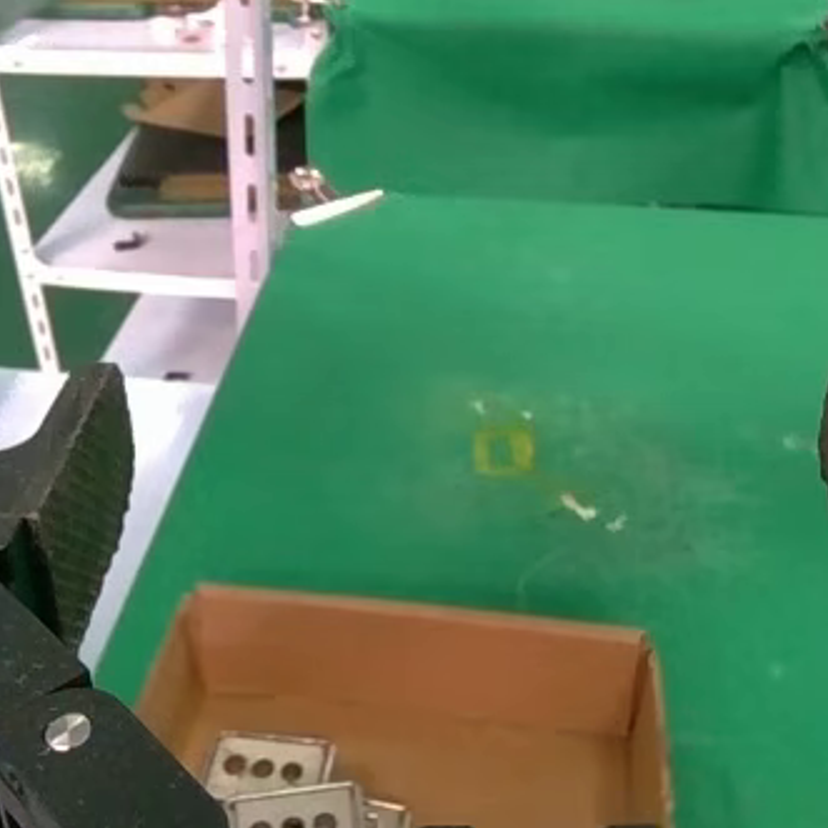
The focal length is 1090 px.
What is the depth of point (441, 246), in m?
0.770
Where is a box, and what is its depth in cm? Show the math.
Location: (486, 711)
Edges: (401, 801), (424, 607)
Span in the image = sqrt((424 - 401)^2 + (801 - 607)^2) = 195 px
True span: about 7.3 cm
Distance = focal length * true span / span in the image = 1090 * 7.3 / 195 = 40.8 cm
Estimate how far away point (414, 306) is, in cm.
70.3
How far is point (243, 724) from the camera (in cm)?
43.4
